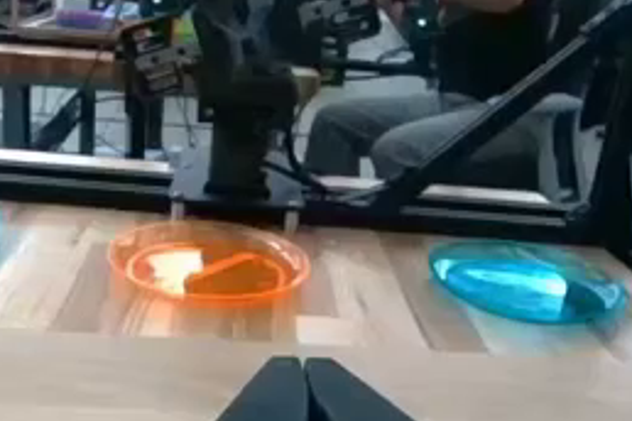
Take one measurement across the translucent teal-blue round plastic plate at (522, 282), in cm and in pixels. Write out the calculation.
Actual size: about 16.0 cm
Edges: (433, 273), (625, 292)
Size in the image = sqrt((625 - 433)^2 + (292 - 273)^2) = 193 px
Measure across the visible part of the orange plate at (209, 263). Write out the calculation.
Actual size: about 16.6 cm
Edges: (110, 254), (308, 272)
Size in the image = sqrt((308 - 110)^2 + (272 - 254)^2) = 199 px
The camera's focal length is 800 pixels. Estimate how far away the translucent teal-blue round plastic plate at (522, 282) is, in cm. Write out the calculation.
Distance = focal length * actual size / size in the image = 800 * 16.0 / 193 = 66.3 cm
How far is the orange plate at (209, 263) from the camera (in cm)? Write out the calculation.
Distance = focal length * actual size / size in the image = 800 * 16.6 / 199 = 66.7 cm
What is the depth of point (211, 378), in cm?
39.2
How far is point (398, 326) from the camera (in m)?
0.584
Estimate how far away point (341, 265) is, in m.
0.690
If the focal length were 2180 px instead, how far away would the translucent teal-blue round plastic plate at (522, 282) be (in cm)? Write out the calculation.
Distance = focal length * actual size / size in the image = 2180 * 16.0 / 193 = 180.7 cm
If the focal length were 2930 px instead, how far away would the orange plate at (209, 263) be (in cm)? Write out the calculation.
Distance = focal length * actual size / size in the image = 2930 * 16.6 / 199 = 244.4 cm
